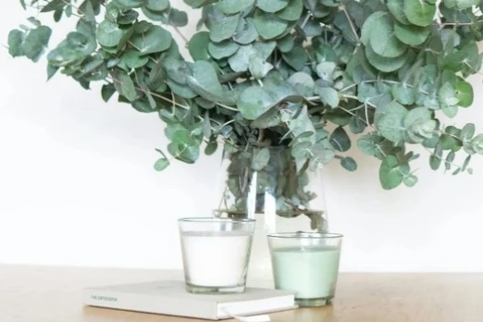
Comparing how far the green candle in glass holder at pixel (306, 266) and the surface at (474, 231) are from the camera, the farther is the surface at (474, 231).
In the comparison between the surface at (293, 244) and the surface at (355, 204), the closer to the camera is the surface at (293, 244).
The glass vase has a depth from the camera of 5.3 feet.
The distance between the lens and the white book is 4.8 feet.
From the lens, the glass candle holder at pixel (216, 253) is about 5.0 feet away.
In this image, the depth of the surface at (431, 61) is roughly 5.2 feet.
